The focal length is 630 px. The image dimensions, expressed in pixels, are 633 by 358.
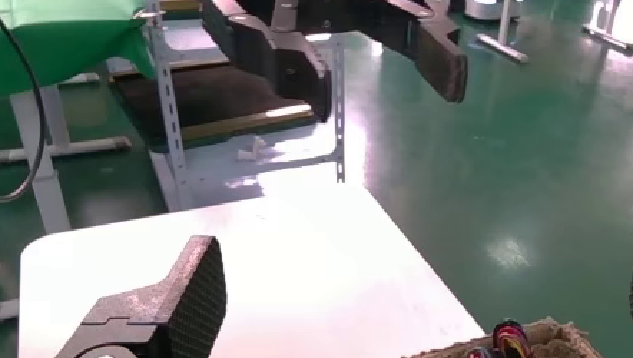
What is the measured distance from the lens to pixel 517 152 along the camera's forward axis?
2.476 m

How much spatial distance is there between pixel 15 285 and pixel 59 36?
900 millimetres

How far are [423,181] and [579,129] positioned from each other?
2.757ft

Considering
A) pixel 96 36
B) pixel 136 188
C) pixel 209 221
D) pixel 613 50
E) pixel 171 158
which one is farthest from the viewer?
pixel 613 50

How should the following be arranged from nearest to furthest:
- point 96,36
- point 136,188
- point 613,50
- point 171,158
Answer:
point 96,36
point 171,158
point 136,188
point 613,50

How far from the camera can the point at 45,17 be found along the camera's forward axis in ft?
4.647

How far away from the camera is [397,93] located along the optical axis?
3.023 m

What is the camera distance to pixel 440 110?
2839 millimetres

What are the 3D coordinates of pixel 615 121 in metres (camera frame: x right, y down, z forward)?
(1.341, -0.263, 2.690)

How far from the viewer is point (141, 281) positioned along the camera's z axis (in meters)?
0.957

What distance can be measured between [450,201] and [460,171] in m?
0.226

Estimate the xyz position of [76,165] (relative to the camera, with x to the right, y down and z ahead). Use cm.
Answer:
(-93.5, -4.9, 258.5)

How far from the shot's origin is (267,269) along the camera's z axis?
96.3 centimetres

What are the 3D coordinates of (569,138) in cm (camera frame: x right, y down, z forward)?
(107.6, -17.5, 256.8)

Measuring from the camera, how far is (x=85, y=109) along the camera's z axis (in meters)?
2.989

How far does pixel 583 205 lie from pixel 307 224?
4.697 feet

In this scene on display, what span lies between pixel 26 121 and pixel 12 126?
1430 mm

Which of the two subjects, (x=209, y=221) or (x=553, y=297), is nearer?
(x=209, y=221)

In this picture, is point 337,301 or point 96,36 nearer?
point 337,301

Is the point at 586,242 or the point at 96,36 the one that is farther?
the point at 586,242

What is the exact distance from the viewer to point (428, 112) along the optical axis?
9.325ft

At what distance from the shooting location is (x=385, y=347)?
2.628 ft

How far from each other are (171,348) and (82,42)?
56.71 inches
